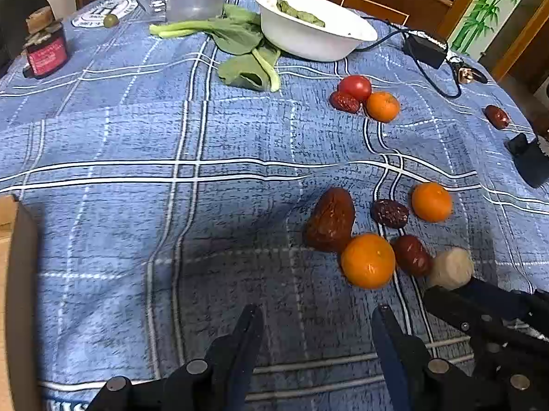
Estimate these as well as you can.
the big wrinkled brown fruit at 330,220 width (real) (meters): 0.026
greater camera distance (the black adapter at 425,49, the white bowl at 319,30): black adapter
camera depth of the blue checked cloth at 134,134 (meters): 0.178
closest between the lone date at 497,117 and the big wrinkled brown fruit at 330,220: big wrinkled brown fruit
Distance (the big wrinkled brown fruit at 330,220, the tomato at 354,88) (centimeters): 16.0
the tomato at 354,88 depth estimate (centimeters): 24.8
